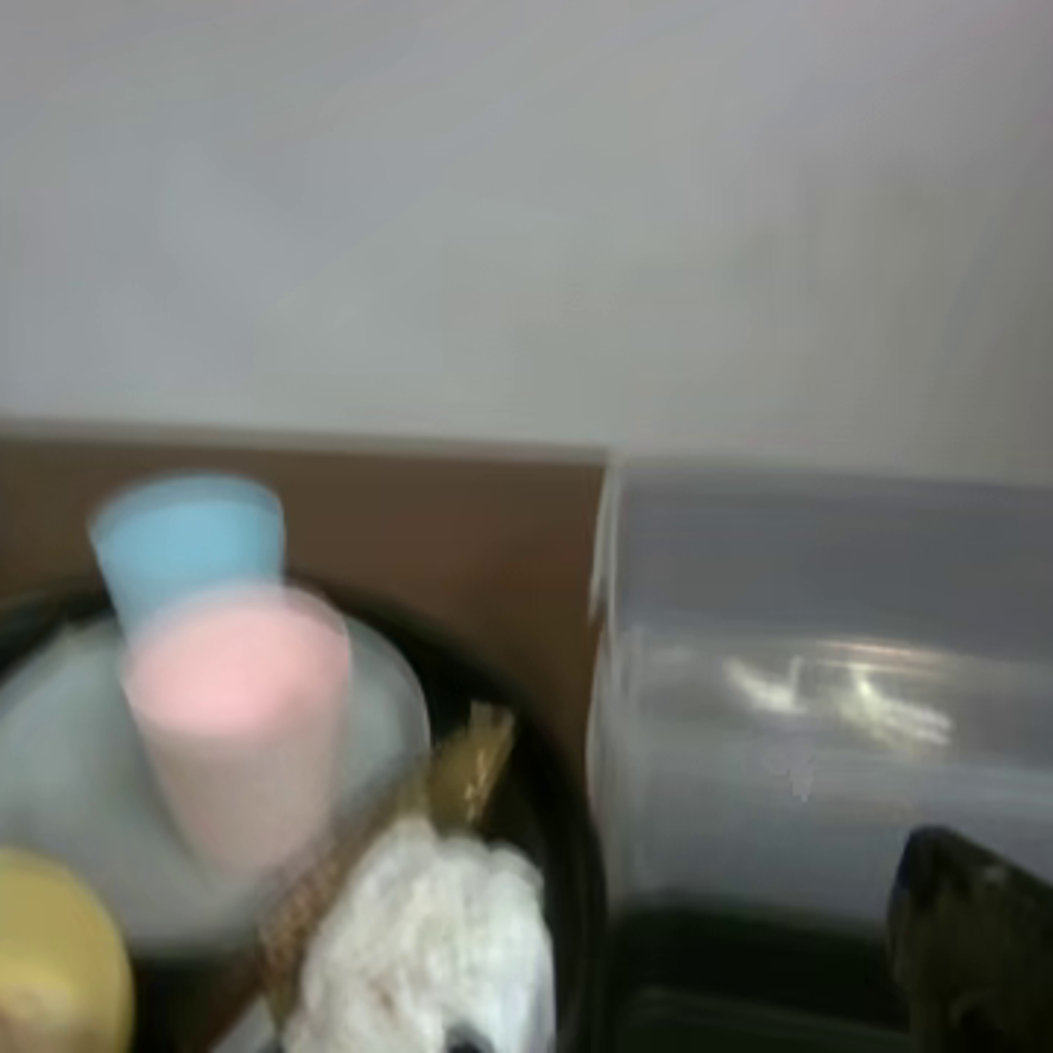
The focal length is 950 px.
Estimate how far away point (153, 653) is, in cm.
32.7
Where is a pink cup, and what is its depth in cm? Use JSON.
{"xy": [238, 668], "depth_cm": 35.4}
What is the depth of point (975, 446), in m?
0.634
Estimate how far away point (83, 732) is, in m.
0.402
